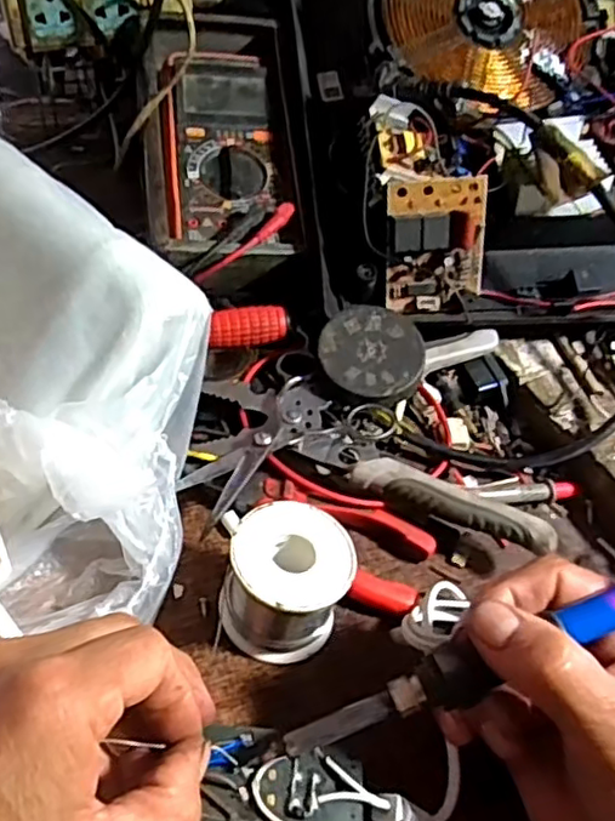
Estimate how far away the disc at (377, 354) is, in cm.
39.6
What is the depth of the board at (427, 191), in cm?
43.6
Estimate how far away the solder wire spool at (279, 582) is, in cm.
31.8
